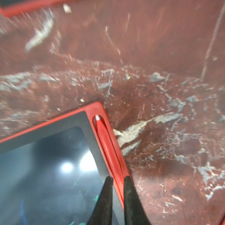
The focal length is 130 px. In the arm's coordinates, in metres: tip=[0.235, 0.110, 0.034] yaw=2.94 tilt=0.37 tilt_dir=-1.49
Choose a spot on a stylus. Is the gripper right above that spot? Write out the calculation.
Stylus: pixel (105, 143)
Where the gripper would land: (120, 170)
Offset right in the picture ≈ -0.012 m
Offset up in the picture ≈ 0.023 m
Picture right, in the arm's axes = (cos(yaw), sin(yaw)) = (cos(2.94), sin(2.94)) = (-0.980, 0.200)
Picture up, in the arm's axes = (-sin(yaw), cos(yaw)) = (-0.200, -0.980)
Move = offset right × picture right + offset up × picture up = -0.012 × (-0.980, 0.200) + 0.023 × (-0.200, -0.980) = (0.007, -0.025) m
Target = tip + move = (0.235, 0.110) + (0.007, -0.025) = (0.242, 0.085) m
Distance to move = √(0.007² + (-0.025)²) = 0.026 m
Lined up (within 0.02 m)? 0.026 ≥ 0.02, so no
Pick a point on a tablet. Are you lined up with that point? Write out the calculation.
Tablet: pixel (28, 171)
Where the gripper would land: (120, 170)
Offset right in the picture ≈ -0.089 m
Offset up in the picture ≈ -0.007 m
Picture right, in the arm's axes = (cos(yaw), sin(yaw)) = (cos(2.94), sin(2.94)) = (-0.980, 0.200)
Picture up, in the arm's axes = (-sin(yaw), cos(yaw)) = (-0.200, -0.980)
Move = offset right × picture right + offset up × picture up = -0.089 × (-0.980, 0.200) + (-0.007) × (-0.200, -0.980) = (0.089, -0.011) m
Target = tip + move = (0.235, 0.110) + (0.089, -0.011) = (0.324, 0.099) m
Distance to move = √(0.089² + (-0.011)²) = 0.090 m
Lined up (within 0.02 m)? 0.090 ≥ 0.02, so no
